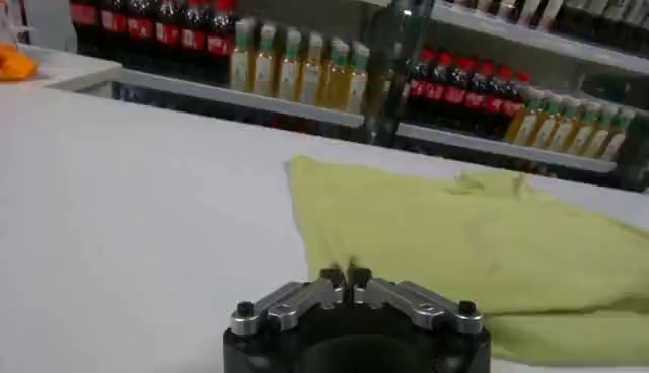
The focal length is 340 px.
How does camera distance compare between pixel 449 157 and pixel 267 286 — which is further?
pixel 449 157

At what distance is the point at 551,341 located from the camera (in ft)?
0.809

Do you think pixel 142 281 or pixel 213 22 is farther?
pixel 213 22

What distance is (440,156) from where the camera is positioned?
136.7 cm

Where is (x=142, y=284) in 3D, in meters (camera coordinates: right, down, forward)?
(-0.119, 0.061, 0.216)

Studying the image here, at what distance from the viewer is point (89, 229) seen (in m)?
0.249

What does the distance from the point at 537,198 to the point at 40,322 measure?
61.9 centimetres

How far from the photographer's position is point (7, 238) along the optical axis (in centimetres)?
22.4

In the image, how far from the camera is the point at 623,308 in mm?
326

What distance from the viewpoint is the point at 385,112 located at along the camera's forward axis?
3.226ft

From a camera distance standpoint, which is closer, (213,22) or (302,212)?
(302,212)

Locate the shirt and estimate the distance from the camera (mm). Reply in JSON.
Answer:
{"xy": [456, 238], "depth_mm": 366}

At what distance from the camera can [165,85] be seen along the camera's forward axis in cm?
96.0

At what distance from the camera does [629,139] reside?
1218 millimetres

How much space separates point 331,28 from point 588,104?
956 millimetres

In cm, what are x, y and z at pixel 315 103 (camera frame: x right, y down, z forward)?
(-3.0, -27.3, 105.2)

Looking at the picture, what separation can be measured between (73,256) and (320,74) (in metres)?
0.922

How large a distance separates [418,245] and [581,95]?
1.377 m
